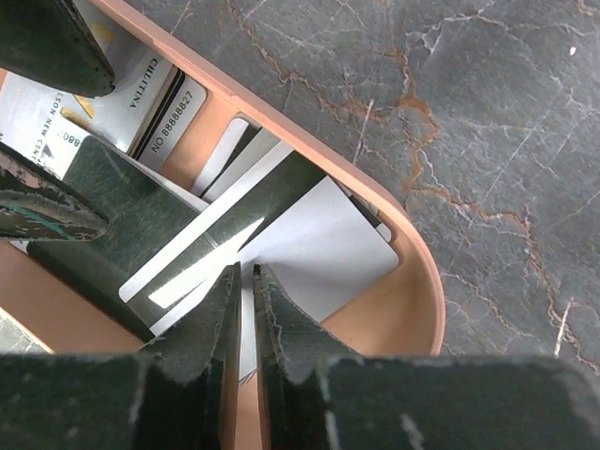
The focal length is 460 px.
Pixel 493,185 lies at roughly 14.9 centimetres from the camera.
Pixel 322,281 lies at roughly 15.3 centimetres from the camera.
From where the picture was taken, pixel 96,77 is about 13.3 centimetres away.
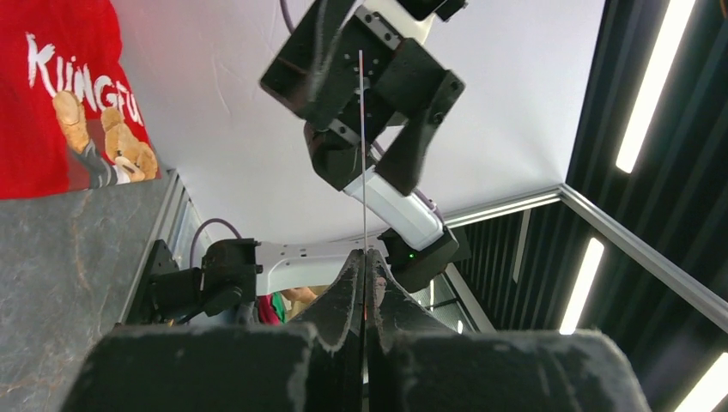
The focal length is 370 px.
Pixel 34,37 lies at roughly 37.8 centimetres from the camera.
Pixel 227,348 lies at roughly 3.2 centimetres from the camera.
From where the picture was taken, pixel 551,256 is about 312.4 centimetres away.
